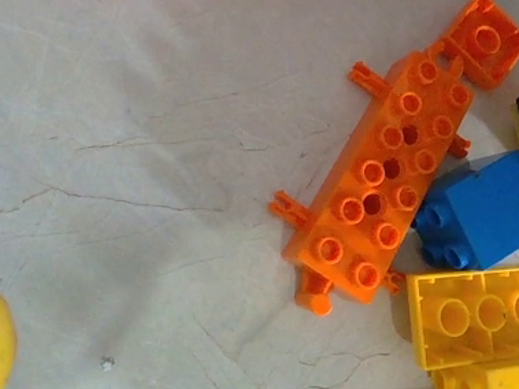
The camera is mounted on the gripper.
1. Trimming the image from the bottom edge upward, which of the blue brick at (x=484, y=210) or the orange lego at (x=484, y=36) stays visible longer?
the orange lego
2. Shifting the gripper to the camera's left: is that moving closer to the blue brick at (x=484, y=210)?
no
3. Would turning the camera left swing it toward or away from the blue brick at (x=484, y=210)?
away from
